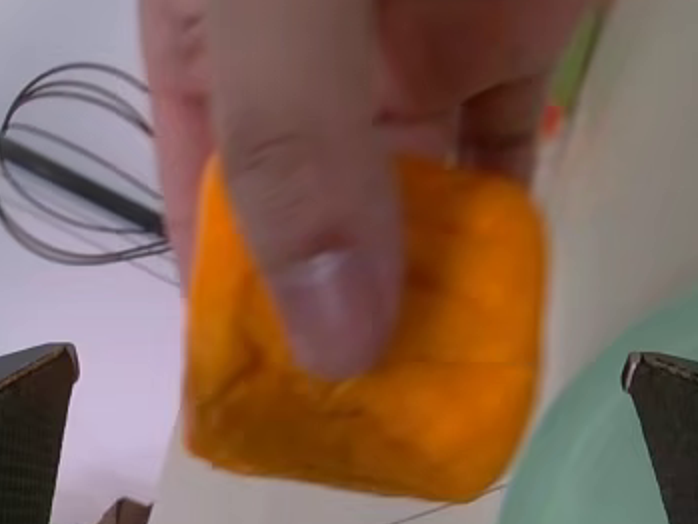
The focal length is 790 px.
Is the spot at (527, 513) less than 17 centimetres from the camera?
No.
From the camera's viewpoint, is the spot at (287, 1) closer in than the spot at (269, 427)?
Yes.
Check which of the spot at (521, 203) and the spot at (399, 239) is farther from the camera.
The spot at (521, 203).
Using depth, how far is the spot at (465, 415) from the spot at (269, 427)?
About 3.0 centimetres.
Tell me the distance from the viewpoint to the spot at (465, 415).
About 12.2 centimetres.
